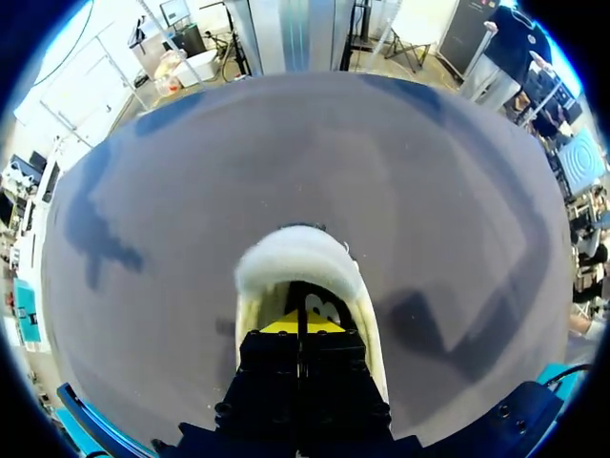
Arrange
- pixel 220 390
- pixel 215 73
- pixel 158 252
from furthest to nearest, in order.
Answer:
pixel 215 73, pixel 158 252, pixel 220 390

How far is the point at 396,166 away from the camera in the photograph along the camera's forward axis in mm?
199

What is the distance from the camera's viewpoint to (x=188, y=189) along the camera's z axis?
20.1cm

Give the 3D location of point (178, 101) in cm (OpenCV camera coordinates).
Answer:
(-22.1, -23.4, 24.8)

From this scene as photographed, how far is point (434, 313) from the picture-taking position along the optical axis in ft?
0.528

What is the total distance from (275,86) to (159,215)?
0.239 meters

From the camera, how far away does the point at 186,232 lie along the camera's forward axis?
0.618ft

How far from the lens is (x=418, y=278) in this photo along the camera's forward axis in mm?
171

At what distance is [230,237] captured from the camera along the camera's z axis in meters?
0.186

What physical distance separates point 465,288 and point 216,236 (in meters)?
0.273

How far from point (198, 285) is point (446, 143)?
35.3cm

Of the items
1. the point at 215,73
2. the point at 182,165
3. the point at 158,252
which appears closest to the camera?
the point at 158,252

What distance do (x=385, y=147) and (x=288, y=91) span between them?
158mm

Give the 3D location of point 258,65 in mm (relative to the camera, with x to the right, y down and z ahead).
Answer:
(-150, -563, 487)

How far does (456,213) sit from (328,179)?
0.156 meters

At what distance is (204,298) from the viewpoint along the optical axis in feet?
0.565

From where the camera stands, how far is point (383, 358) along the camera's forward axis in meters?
0.154

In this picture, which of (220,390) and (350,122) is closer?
(220,390)

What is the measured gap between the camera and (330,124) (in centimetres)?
21.5

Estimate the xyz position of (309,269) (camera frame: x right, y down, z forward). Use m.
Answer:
(0.003, 0.016, 0.088)

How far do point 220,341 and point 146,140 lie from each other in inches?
12.58

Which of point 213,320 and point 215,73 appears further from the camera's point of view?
point 215,73
